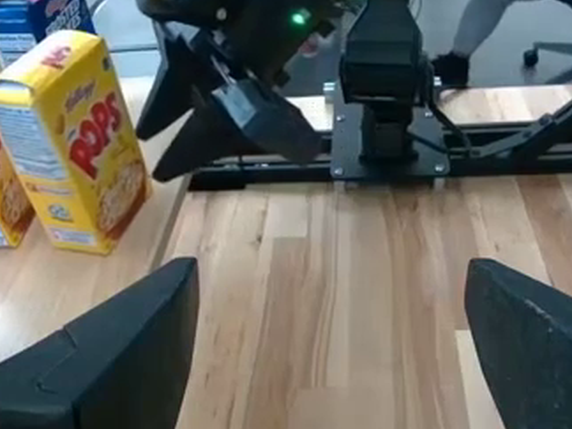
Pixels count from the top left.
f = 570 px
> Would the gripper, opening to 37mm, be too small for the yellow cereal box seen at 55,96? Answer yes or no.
yes
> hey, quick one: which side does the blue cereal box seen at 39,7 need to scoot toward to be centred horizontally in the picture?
right
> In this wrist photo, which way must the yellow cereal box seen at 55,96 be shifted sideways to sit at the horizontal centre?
right
